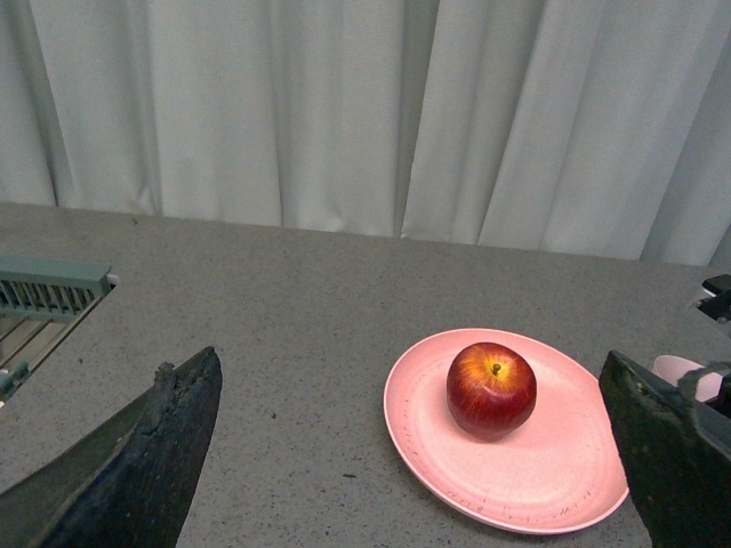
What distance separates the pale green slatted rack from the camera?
Roughly 638 mm
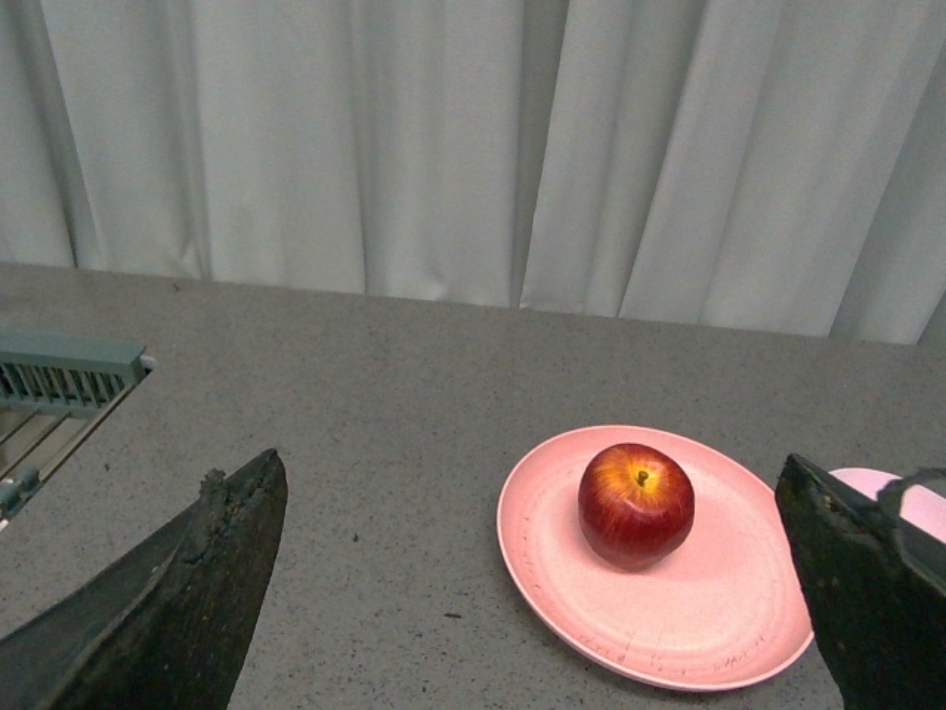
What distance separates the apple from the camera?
Roughly 394 mm
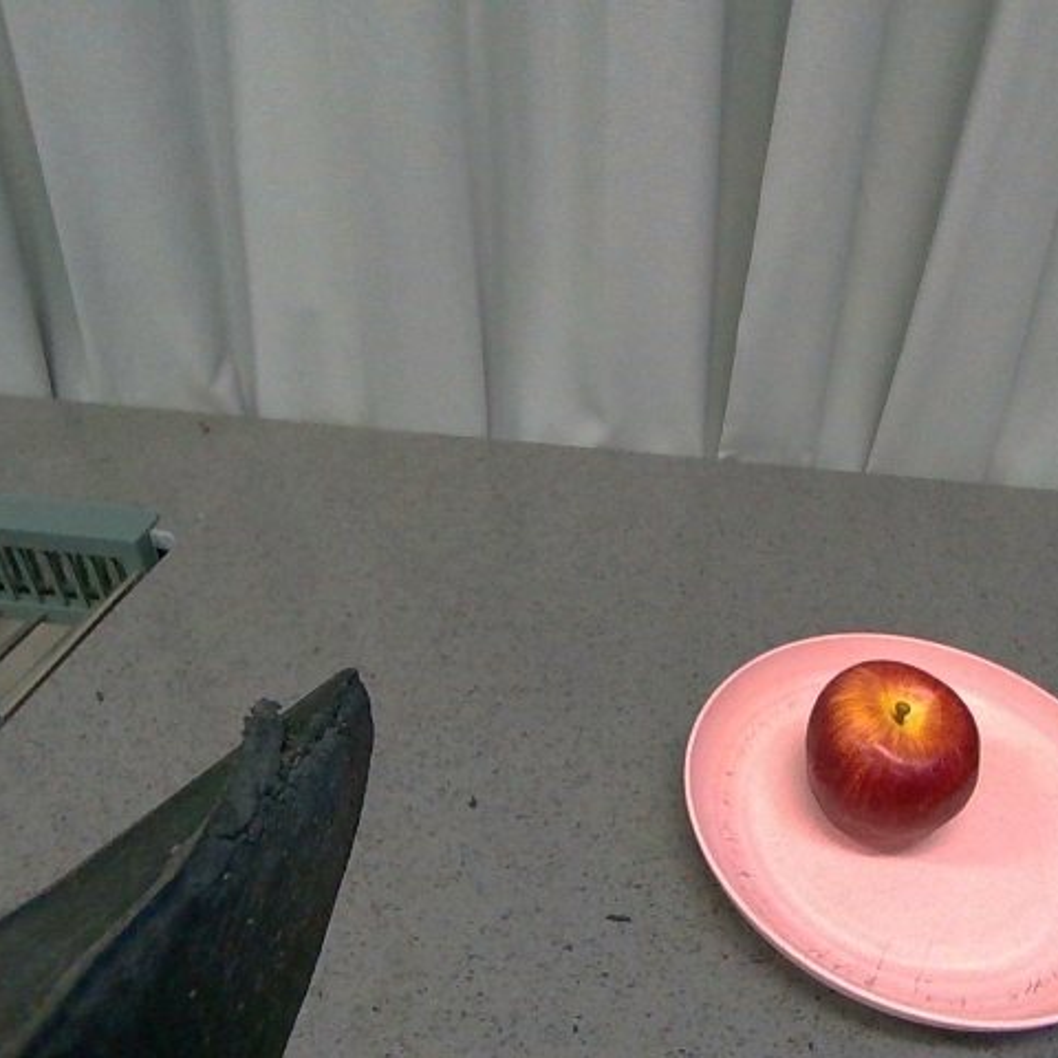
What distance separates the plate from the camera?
Roughly 389 mm
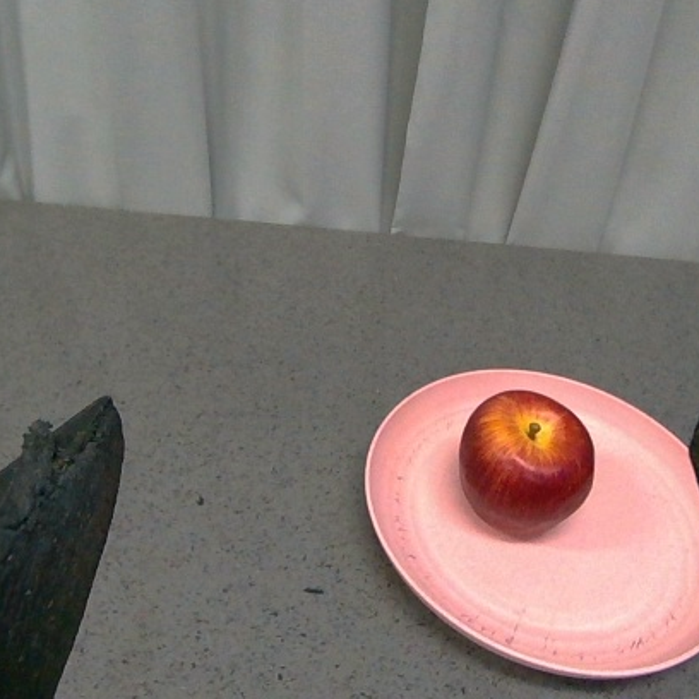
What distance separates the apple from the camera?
Roughly 390 mm
